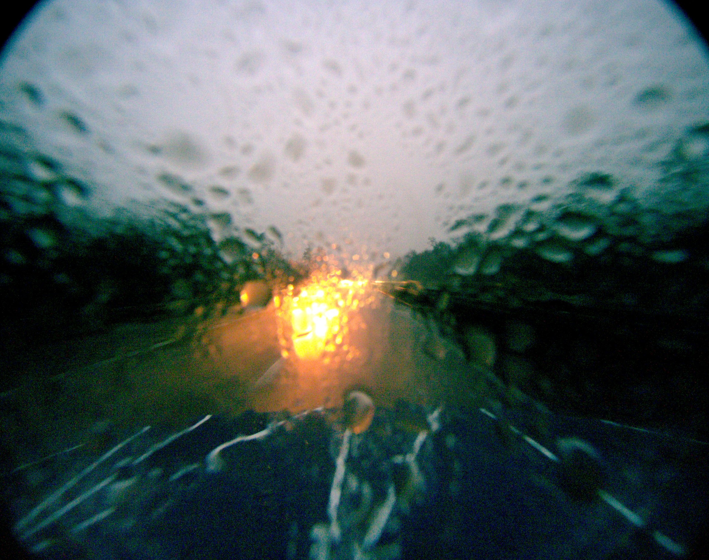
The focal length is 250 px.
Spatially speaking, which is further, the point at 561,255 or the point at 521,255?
the point at 521,255

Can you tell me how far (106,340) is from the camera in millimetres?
8151

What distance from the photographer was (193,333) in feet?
28.4

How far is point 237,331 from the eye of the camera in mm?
8870

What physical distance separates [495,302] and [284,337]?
6.32 metres

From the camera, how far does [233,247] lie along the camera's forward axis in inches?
2165

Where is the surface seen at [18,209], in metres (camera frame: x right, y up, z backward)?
(-17.57, 3.79, -12.96)

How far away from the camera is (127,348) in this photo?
22.8ft

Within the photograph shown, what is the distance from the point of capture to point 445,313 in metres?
10.4

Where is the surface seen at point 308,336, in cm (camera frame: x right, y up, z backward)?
(-146, -166, -776)

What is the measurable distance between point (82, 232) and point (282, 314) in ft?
58.9

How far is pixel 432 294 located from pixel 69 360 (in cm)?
1281

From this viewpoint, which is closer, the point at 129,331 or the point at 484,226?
the point at 129,331

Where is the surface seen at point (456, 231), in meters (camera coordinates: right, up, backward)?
(31.29, 15.86, -77.30)

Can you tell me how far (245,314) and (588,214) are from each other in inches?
2273

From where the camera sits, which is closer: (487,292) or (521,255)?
(487,292)

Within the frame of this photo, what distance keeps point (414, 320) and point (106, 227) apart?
2816 cm

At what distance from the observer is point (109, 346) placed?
7.21 m

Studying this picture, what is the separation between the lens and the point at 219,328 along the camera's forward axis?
969 cm

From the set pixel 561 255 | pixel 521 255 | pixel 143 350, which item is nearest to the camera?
pixel 143 350

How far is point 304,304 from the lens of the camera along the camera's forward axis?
18901mm

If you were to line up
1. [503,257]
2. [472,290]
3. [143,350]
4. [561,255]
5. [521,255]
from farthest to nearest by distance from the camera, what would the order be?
[503,257], [521,255], [561,255], [472,290], [143,350]

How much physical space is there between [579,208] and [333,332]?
185 feet
